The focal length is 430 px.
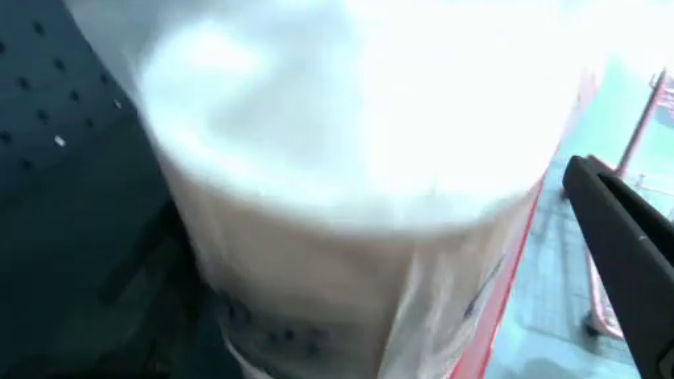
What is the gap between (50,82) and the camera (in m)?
0.320

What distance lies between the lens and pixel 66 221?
1.001ft

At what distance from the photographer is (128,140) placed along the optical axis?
1.165ft

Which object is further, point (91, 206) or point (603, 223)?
point (91, 206)

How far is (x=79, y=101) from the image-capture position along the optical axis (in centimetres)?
34.0

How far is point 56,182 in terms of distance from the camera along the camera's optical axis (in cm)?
32.4

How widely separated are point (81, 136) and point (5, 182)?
0.190 feet

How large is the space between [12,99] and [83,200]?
0.078 meters

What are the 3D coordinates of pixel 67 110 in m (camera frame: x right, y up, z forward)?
(-0.198, 0.059, 0.333)

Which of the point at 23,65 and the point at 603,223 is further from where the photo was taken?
the point at 23,65

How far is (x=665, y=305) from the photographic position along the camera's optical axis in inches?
2.98

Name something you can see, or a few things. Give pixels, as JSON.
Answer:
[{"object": "blurred pack", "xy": [342, 171]}]

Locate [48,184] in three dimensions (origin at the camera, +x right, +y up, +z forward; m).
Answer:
(-0.206, 0.004, 0.323)

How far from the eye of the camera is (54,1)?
12.24 inches

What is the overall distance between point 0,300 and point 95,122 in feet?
0.476

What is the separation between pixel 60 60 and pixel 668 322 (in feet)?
1.239

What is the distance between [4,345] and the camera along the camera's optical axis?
0.826ft
